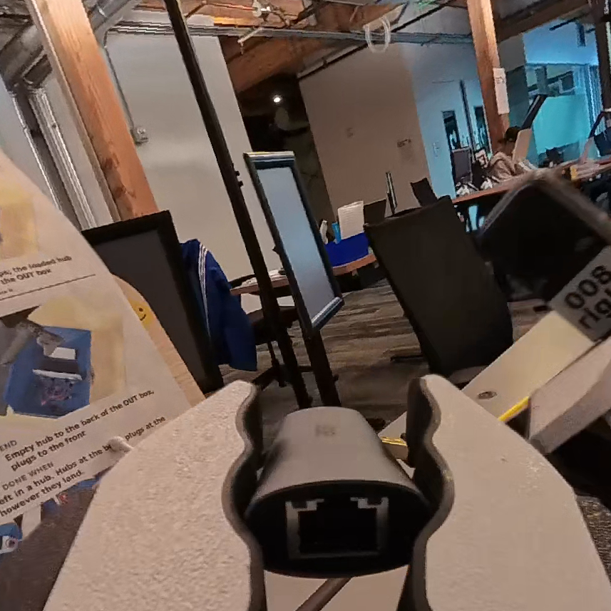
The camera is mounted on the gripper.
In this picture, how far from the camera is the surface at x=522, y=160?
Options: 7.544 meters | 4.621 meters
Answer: 4.621 meters
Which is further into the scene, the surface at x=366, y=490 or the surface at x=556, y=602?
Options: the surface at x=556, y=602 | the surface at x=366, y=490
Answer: the surface at x=366, y=490
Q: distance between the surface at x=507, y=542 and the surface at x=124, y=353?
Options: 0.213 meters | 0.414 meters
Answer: 0.414 meters
